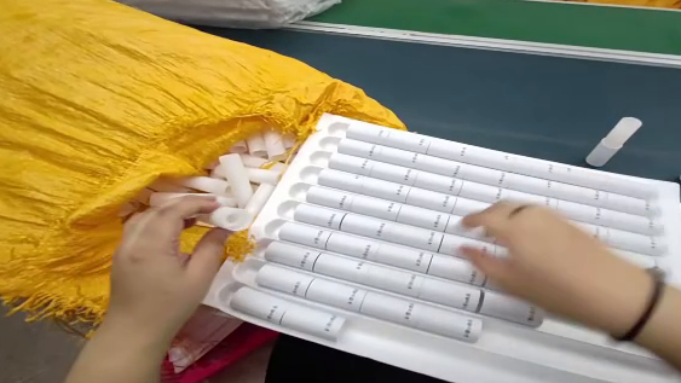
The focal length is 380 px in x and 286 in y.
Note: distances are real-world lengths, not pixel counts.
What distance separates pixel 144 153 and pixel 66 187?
95 millimetres

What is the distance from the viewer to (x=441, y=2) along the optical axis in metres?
0.790

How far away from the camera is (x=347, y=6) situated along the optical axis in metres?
0.815

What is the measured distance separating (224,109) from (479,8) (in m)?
0.668

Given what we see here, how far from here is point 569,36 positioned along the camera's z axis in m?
0.743

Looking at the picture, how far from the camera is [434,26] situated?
795 millimetres

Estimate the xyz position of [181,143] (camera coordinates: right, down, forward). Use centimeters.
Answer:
(-18.8, -7.9, 48.0)

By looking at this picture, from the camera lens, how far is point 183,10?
72.8cm

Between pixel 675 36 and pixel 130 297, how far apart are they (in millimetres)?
1087

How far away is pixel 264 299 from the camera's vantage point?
369mm

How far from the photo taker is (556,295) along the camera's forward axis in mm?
215

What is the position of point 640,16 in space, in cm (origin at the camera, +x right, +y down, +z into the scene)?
(64.5, -50.1, 69.2)

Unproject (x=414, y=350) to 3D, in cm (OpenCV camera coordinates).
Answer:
(6.4, 17.3, 33.1)

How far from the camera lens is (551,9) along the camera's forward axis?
73.2 centimetres

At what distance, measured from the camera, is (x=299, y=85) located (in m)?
0.488
